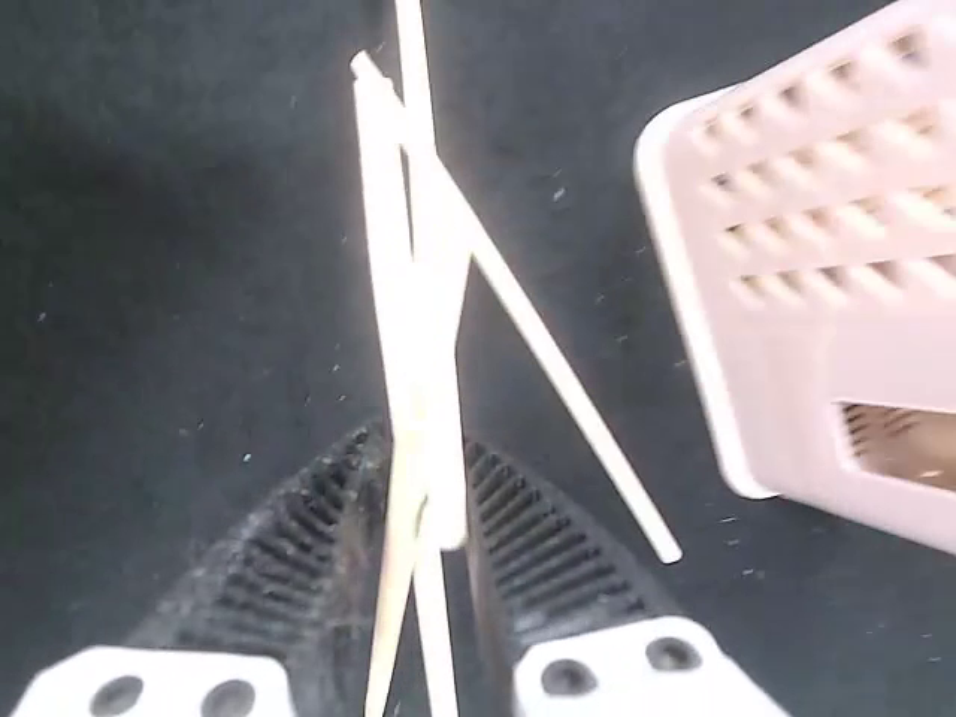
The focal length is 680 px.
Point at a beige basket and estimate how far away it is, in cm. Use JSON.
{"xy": [798, 187], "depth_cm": 17.7}
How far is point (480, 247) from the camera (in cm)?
21.4
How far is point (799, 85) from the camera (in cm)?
16.8
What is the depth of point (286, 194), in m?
0.194
